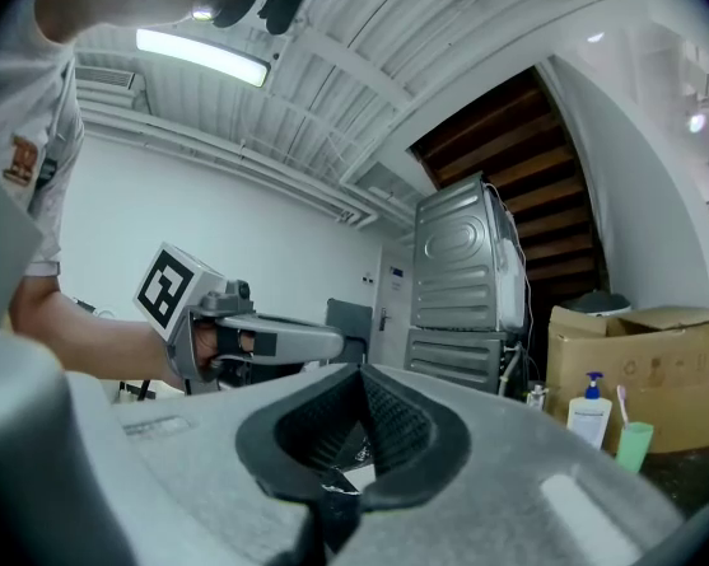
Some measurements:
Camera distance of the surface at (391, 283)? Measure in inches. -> 123.9 inches
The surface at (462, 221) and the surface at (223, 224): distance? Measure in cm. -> 230.1 centimetres
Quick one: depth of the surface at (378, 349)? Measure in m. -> 2.774 metres
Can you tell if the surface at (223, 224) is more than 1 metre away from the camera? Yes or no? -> yes
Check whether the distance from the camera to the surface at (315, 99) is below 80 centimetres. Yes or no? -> no
